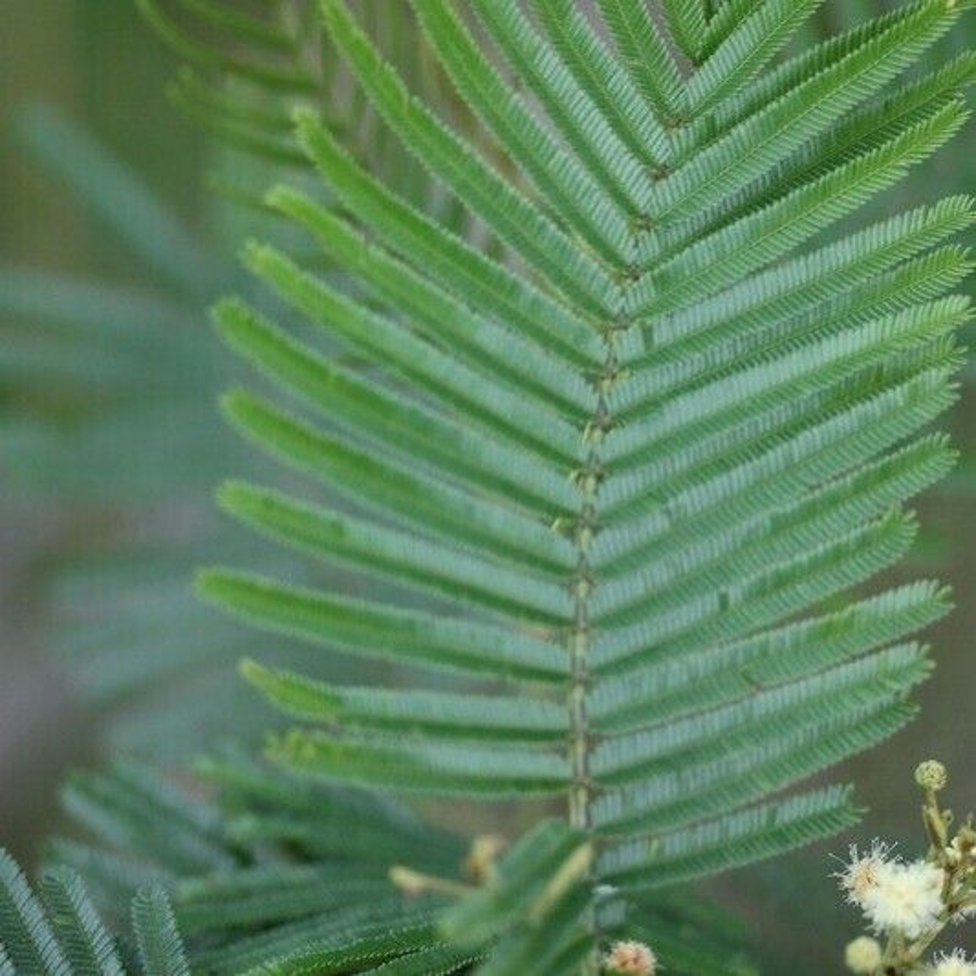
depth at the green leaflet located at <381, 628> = 19.1 centimetres
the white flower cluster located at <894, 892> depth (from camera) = 17.5 centimetres
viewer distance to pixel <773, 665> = 18.4 centimetres
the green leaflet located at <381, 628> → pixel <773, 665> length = 3.4 centimetres
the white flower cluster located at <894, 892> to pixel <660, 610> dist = 3.2 centimetres
